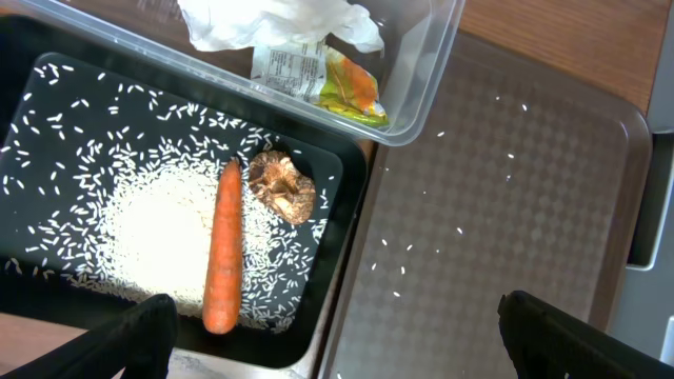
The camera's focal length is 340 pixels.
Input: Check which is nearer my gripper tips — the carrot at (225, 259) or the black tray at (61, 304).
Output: carrot
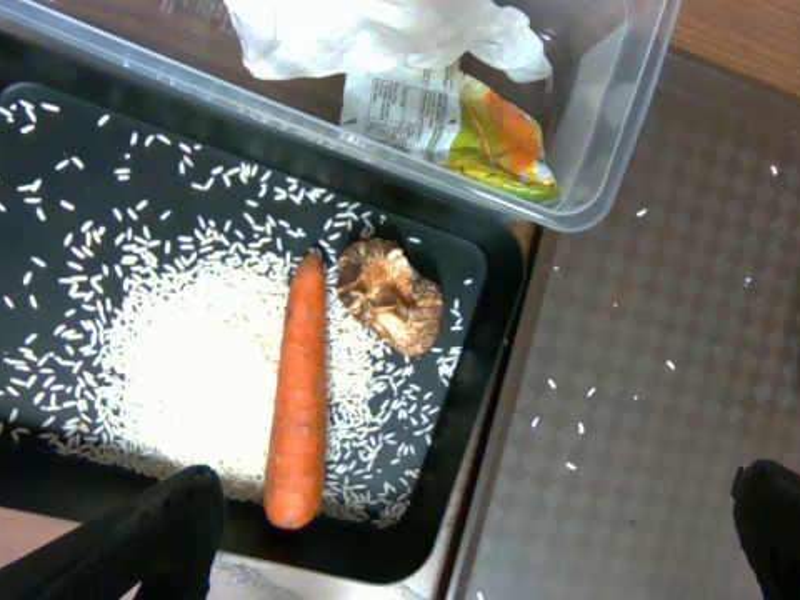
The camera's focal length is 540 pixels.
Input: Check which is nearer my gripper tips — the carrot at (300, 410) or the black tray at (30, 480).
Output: carrot
